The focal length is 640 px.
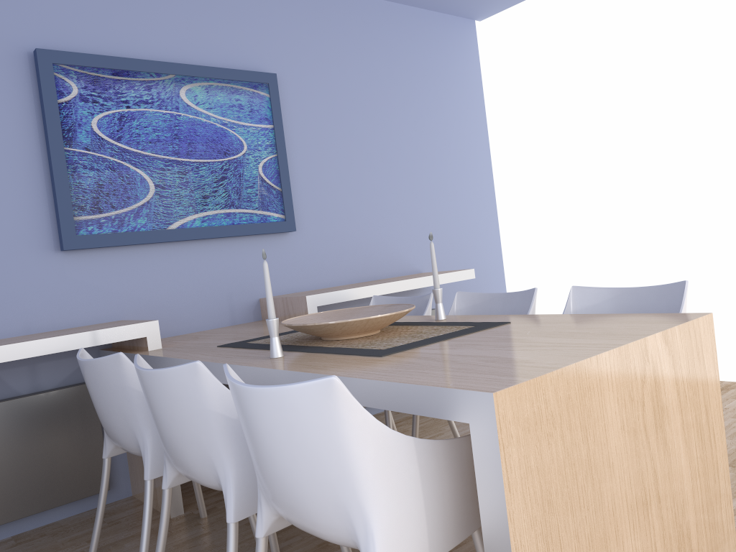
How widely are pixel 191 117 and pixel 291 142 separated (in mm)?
656

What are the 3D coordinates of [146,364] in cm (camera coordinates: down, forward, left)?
(27, 196, 68)

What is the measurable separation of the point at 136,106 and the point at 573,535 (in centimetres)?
272

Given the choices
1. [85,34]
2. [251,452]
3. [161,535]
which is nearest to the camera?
[251,452]

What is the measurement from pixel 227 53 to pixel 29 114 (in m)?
1.11

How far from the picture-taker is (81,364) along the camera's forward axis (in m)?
2.19

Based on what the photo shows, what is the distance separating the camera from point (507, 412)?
4.01 ft

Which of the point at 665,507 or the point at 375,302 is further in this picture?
the point at 375,302

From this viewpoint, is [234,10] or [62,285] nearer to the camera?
[62,285]

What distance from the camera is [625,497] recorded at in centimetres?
148

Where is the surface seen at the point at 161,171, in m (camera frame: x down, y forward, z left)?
(-0.52, 3.16, 1.02)

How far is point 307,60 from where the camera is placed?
3.86m

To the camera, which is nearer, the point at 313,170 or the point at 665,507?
the point at 665,507

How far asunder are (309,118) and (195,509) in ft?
7.47

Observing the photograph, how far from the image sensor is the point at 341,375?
157 centimetres

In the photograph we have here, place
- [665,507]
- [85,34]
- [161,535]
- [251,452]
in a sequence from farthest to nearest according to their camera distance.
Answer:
[85,34], [161,535], [665,507], [251,452]

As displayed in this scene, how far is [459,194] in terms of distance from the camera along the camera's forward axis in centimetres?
467

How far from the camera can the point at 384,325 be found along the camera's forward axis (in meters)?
2.24

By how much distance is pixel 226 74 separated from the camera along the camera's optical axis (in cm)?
342

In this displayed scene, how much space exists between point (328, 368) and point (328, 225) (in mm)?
2267

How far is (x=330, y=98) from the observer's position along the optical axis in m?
3.95

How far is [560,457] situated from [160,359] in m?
1.62

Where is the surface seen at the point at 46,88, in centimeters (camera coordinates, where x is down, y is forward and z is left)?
(-83, 284, 143)
